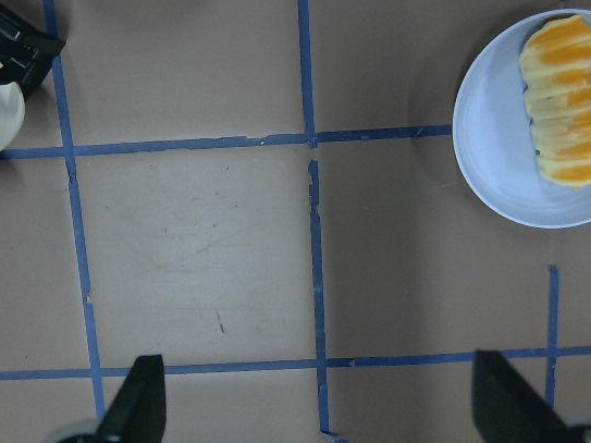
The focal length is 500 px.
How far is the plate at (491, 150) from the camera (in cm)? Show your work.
Physical size ≈ 19.6 cm
Edges: (536, 14), (536, 226)
Size in the image = 226 - 14 = 212 px
Distance from the camera = focal length * physical size / size in the image = 500 * 19.6 / 212 = 46.2 cm
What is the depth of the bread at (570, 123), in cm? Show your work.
Physical size ≈ 15.4 cm
Edges: (556, 18), (579, 189)
Size in the image = sqrt((579 - 556)^2 + (189 - 18)^2) = 173 px
Distance from the camera = focal length * physical size / size in the image = 500 * 15.4 / 173 = 44.5 cm
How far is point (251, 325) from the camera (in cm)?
52.8
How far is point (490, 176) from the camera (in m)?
0.491
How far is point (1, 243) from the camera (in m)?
0.517
